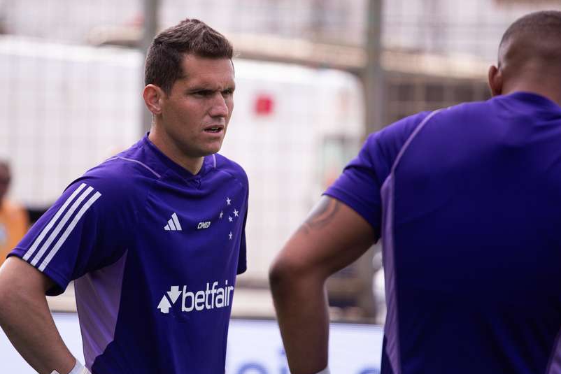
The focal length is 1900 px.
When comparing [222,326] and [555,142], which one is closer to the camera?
[555,142]

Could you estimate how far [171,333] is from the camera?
221 inches

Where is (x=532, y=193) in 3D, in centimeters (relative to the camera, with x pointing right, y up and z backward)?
(59, -1, -443)

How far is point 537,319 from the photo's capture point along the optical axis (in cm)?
447

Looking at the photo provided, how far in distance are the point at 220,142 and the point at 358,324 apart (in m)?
3.57

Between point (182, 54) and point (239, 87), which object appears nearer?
point (182, 54)

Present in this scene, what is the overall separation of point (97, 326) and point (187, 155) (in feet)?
2.16

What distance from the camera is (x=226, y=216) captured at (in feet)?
20.3

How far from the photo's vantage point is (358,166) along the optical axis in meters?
4.70

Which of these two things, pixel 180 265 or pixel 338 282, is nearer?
pixel 180 265

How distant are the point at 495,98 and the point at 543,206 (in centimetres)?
39

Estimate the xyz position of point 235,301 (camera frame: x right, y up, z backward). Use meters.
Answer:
(-0.30, -0.76, -12.63)

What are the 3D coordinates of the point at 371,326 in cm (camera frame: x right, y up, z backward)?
(45, -69, -935)

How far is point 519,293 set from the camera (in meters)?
4.44

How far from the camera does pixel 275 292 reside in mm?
4715

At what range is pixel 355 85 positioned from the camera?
13871mm

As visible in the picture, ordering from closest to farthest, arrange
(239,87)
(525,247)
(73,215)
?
1. (525,247)
2. (73,215)
3. (239,87)

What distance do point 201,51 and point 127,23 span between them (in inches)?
333

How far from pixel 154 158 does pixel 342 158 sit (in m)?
9.28

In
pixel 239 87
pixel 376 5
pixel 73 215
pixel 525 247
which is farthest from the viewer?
pixel 239 87

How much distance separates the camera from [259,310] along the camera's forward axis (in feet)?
40.3

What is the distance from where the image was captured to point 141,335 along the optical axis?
5.60 metres

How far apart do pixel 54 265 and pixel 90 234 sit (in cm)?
15
